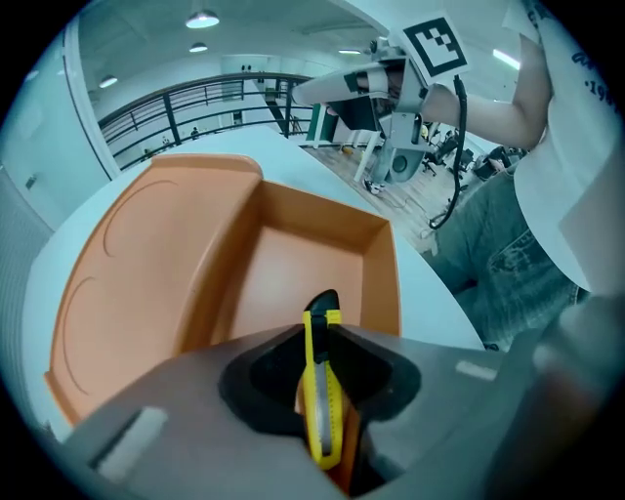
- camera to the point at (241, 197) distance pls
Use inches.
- 3.8 in
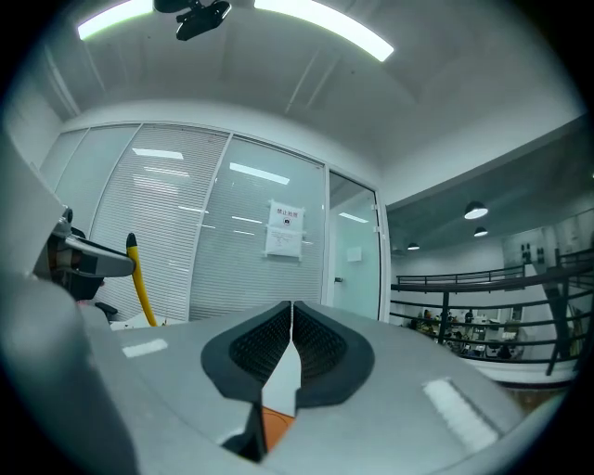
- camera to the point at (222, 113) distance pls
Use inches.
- 45.7 in
